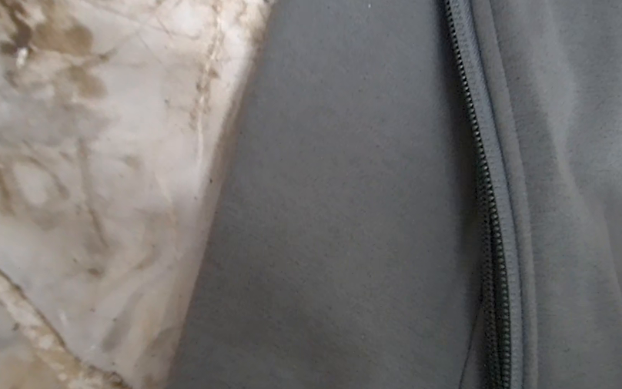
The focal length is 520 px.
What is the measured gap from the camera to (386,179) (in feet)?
0.497

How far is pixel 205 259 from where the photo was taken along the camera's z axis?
0.117 meters

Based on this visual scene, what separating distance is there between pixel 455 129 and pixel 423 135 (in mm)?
15

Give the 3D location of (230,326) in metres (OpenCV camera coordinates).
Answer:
(-0.019, 0.029, 0.116)

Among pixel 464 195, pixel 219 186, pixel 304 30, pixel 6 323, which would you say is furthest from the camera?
pixel 464 195

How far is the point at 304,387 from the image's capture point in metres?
0.125

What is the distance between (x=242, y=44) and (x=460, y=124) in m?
0.075

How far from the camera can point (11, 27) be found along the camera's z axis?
106mm

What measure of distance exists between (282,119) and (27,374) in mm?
82

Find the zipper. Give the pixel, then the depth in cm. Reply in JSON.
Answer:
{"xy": [496, 251], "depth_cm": 16.4}

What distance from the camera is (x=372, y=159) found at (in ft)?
0.492

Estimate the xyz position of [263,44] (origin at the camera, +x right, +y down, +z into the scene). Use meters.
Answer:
(-0.013, -0.035, 0.140)

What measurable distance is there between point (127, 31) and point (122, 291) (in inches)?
2.17

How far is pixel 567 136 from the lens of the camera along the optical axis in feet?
0.598

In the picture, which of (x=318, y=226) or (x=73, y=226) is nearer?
(x=73, y=226)

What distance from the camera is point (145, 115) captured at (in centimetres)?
12.0

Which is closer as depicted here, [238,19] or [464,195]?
[238,19]

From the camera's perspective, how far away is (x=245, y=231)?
0.407 ft
